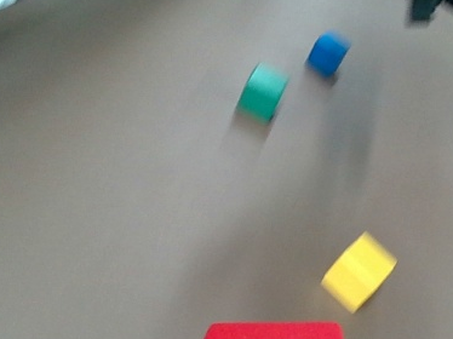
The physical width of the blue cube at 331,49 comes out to 5.4cm.
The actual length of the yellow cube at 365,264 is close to 7.6cm.
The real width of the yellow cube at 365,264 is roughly 5.1cm.
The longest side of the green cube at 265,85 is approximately 6.8cm.
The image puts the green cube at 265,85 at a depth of 62.7cm.
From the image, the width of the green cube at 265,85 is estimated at 4.8cm.
